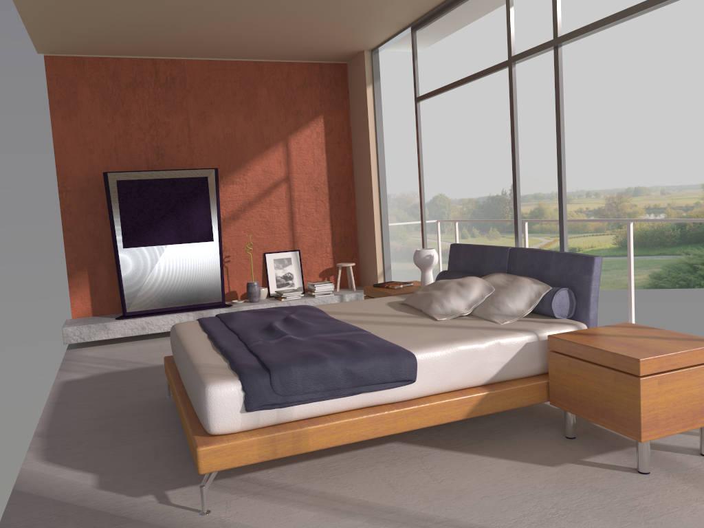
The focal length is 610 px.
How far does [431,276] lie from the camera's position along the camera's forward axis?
540cm

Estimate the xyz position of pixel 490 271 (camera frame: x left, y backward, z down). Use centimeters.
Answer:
(-104, -459, 5)

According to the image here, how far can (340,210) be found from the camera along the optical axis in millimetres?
7878

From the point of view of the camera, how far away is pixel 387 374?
9.91ft

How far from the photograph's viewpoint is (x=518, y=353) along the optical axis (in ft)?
11.0

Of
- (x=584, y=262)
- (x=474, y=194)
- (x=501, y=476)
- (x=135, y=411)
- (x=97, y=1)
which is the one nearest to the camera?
(x=501, y=476)

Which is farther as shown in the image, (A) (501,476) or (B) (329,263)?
(B) (329,263)

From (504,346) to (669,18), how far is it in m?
22.1

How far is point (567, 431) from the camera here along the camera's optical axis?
130 inches

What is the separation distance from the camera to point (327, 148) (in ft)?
25.5

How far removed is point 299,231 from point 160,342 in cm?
219

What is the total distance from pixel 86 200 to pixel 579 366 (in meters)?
5.67

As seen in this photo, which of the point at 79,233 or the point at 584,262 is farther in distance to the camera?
the point at 79,233

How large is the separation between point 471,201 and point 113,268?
18.5 metres

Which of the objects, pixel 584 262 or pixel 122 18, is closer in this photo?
pixel 584 262

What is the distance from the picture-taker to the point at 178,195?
6.75m

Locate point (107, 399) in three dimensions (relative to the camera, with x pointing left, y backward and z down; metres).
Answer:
(1.84, -4.58, 1.02)

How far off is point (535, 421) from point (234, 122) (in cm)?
520

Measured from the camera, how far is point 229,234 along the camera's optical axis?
7.39m

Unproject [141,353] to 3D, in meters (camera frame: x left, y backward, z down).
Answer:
(2.10, -6.09, 0.89)

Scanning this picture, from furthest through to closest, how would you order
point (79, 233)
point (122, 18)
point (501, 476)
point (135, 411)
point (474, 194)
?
point (474, 194), point (79, 233), point (122, 18), point (135, 411), point (501, 476)

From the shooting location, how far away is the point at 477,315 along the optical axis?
12.8 ft

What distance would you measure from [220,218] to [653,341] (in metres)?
5.02
